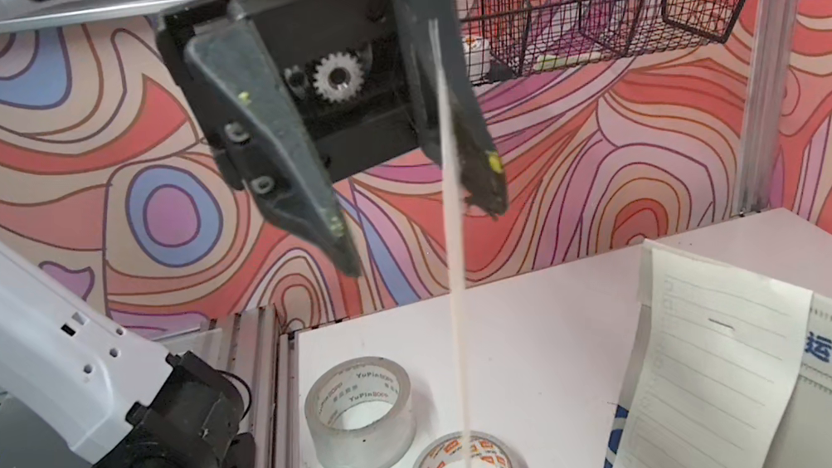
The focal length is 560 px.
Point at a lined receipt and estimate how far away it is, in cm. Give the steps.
Position in the image: (729, 319)
Edges: (625, 423), (768, 448)
Apparent size = √((768 - 625)² + (448 - 423)²) = 145 px
True size ≈ 7.0 cm
Distance = focal length × true size / apparent size = 560 × 7.0 / 145 = 27.0 cm
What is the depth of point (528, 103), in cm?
73.0
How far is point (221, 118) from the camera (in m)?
0.191
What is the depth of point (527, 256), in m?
0.817
